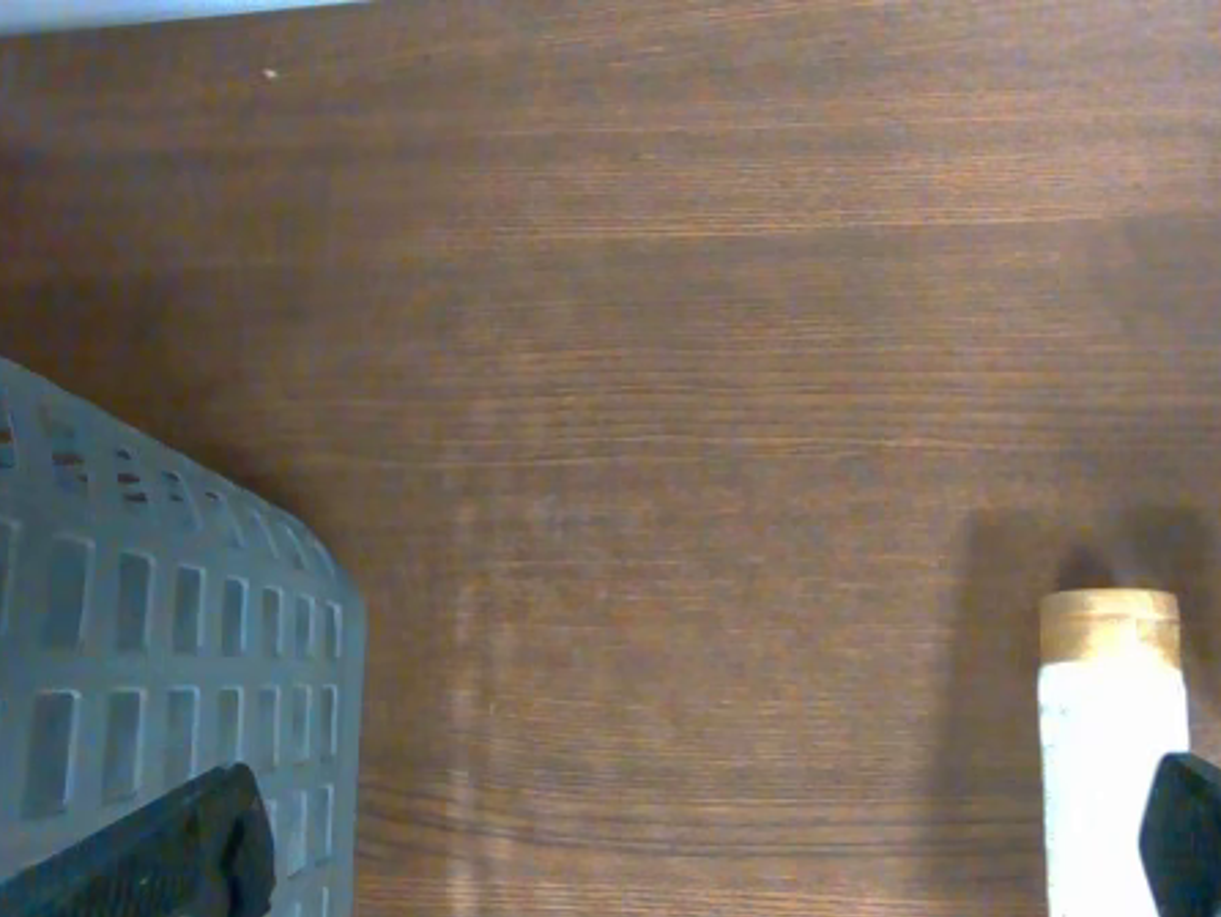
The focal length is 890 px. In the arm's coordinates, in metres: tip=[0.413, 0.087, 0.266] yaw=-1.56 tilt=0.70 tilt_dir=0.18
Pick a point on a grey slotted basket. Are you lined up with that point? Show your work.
Grey slotted basket: at (102, 633)
Where the gripper would land if it went straight down: (805, 733)
Offset right in the picture ~ -0.167 m
Offset up in the picture ~ 0.026 m
Picture right, in the arm's axes = (cos(yaw), sin(yaw)) = (cos(-1.56), sin(-1.56)) = (0.011, -1.000)
Picture up, in the arm's axes = (-sin(yaw), cos(yaw)) = (1.000, 0.011)
Move = offset right * picture right + offset up * picture up = -0.167 * (0.011, -1.000) + 0.026 * (1.000, 0.011) = (0.024, 0.167) m
Target = tip + move = (0.413, 0.087) + (0.024, 0.167) = (0.437, 0.254) m
Length of the move = sqrt(0.024**2 + 0.167**2) = 0.169 m
Lined up (within 0.02 m)? 0.169 >= 0.02, so no
